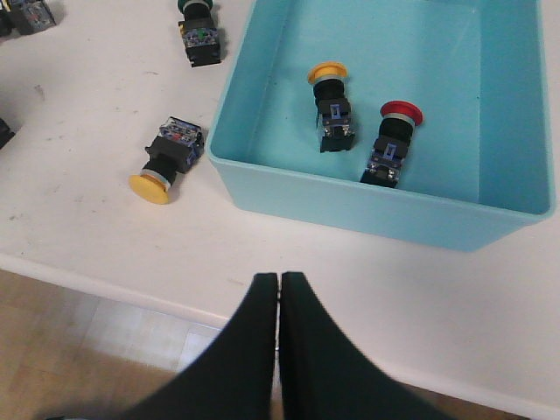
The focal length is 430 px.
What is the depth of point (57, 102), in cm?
44.3
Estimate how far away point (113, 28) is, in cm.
48.6
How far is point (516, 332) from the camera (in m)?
0.349
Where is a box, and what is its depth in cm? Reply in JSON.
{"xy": [464, 59], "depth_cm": 46.2}
